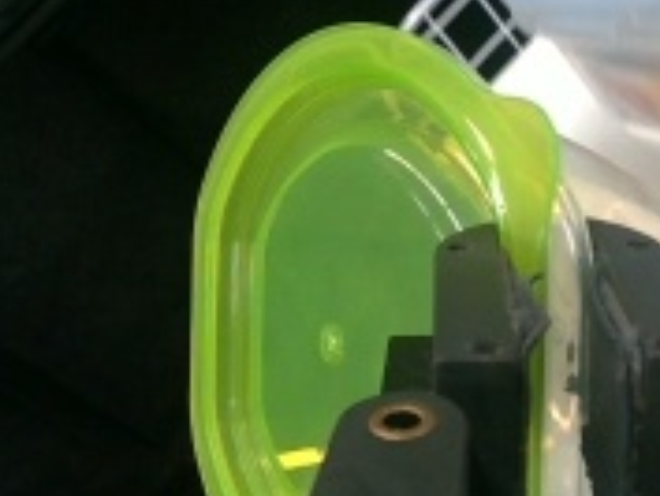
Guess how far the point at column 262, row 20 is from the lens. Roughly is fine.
about 1.2 meters
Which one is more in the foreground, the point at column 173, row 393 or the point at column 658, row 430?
the point at column 658, row 430
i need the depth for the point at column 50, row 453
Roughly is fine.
about 1.3 meters
